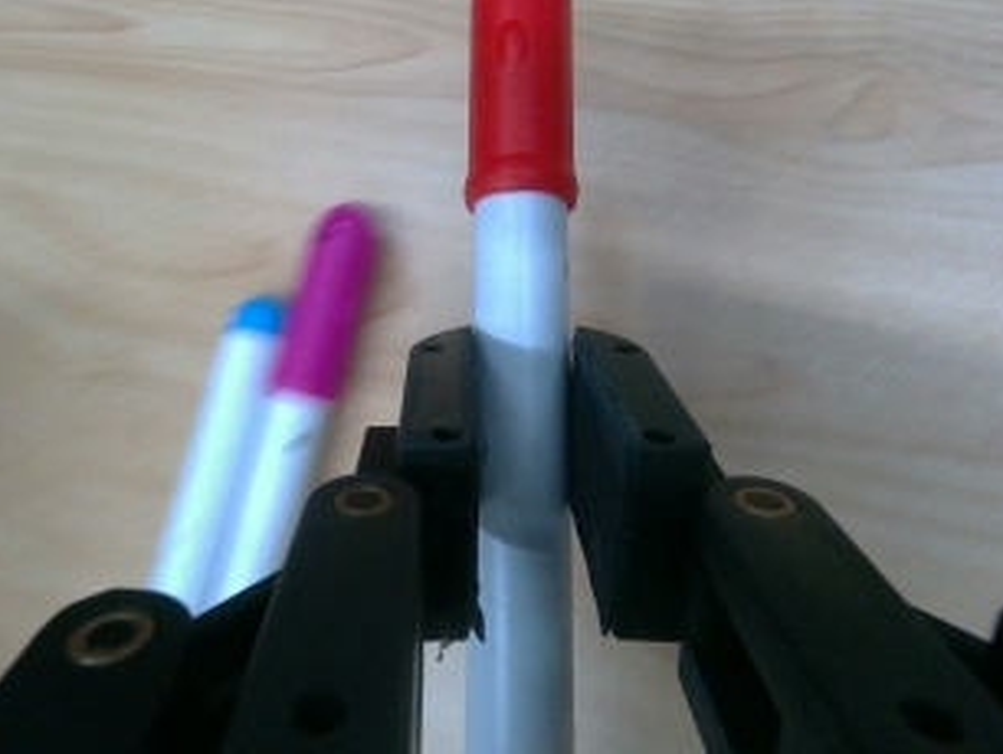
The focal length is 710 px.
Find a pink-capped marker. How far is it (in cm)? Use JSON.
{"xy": [342, 250], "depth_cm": 16.4}
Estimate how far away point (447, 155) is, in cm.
17.7
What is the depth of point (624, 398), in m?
0.083
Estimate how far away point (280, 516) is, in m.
0.158
